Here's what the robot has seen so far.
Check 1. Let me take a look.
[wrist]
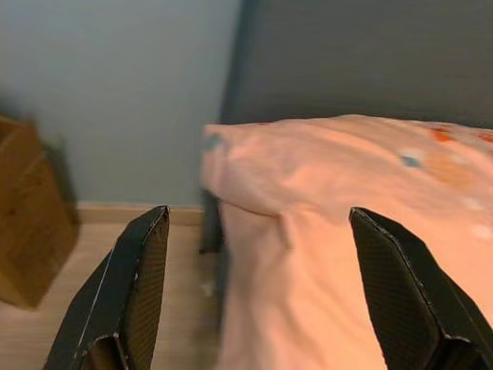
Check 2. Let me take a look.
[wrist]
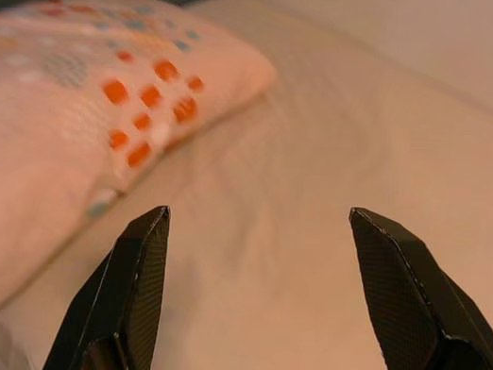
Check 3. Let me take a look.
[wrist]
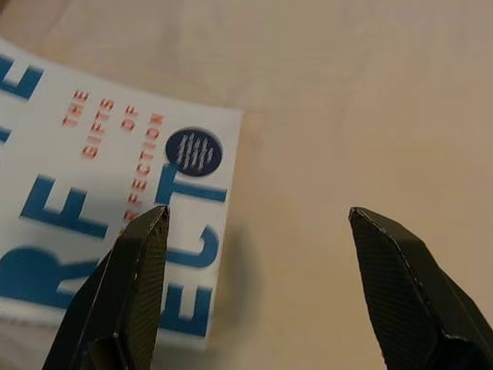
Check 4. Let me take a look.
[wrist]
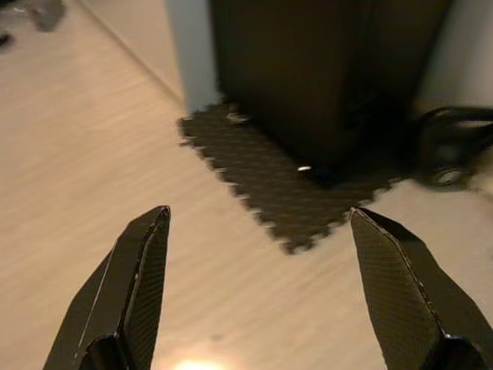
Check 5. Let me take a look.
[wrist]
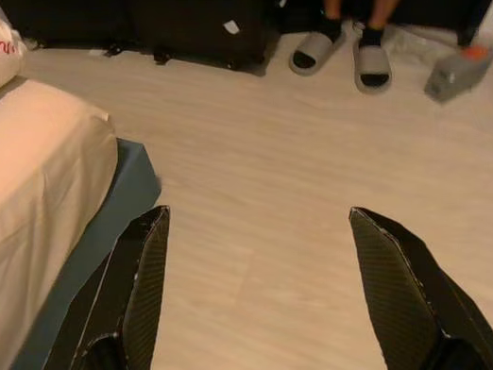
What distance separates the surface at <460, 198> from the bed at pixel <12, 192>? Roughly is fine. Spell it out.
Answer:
nine hundred forty-eight millimetres
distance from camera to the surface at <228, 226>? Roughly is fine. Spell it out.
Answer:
nine hundred thirty millimetres
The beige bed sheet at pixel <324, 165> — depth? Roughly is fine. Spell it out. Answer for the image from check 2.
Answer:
six hundred millimetres
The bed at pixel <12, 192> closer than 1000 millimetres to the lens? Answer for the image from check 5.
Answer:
yes
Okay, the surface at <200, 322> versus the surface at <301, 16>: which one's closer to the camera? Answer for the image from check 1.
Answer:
the surface at <301, 16>
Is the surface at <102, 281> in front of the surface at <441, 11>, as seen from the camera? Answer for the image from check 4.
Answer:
yes
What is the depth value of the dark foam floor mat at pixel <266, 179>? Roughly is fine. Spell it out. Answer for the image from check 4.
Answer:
one thousand thirty-seven millimetres
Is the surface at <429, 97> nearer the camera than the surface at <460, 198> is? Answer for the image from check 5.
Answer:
no
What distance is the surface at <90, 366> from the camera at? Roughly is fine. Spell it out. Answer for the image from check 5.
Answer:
sixty-three millimetres
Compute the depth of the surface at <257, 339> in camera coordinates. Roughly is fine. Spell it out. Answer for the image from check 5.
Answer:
seven hundred ninety millimetres
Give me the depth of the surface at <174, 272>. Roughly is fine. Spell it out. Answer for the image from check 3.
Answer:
one hundred ninety-three millimetres
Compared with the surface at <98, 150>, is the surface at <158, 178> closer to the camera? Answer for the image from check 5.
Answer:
no
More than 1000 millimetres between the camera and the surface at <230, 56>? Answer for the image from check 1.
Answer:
no
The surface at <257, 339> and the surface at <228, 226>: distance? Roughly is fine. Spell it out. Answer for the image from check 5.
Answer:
two hundred sixty millimetres
